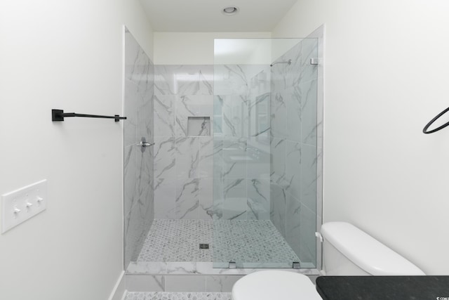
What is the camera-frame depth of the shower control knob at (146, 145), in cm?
269.1
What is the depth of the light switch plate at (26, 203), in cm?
90.0
